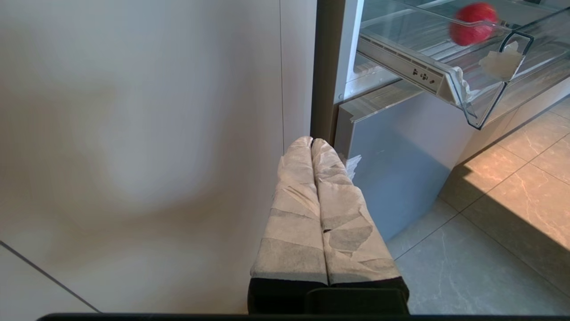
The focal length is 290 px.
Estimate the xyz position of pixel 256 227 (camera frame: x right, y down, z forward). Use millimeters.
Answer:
(-71, 168, 737)

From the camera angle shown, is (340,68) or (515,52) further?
(340,68)

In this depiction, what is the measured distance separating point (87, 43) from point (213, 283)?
0.675m

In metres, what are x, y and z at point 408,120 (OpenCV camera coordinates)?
(0.272, -0.088, 0.645)

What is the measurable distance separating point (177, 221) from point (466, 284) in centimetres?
109.8

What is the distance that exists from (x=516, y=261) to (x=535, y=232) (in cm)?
19.9

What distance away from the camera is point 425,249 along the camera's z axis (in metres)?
1.199

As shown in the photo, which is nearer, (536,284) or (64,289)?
(64,289)

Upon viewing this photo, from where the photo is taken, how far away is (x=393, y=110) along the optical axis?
1.927 feet

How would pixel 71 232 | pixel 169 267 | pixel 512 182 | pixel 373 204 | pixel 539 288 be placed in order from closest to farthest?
pixel 71 232 < pixel 169 267 < pixel 373 204 < pixel 539 288 < pixel 512 182

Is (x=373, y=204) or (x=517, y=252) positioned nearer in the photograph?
(x=373, y=204)

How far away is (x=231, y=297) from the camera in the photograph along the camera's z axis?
0.922m

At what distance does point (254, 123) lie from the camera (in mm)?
518

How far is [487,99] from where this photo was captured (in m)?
0.435

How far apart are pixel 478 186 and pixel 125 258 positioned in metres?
1.518

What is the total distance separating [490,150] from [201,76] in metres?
1.698

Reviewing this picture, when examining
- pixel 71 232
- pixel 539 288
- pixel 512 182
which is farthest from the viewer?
pixel 512 182

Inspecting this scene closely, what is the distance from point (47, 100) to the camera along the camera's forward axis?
32.8 centimetres

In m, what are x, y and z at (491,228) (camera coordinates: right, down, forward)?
(0.899, 0.296, 1.262)

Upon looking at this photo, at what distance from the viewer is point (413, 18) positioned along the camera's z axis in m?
0.641

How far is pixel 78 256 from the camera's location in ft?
1.613

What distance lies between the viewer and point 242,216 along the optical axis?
2.227 feet

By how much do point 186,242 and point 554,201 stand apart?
1.635 m
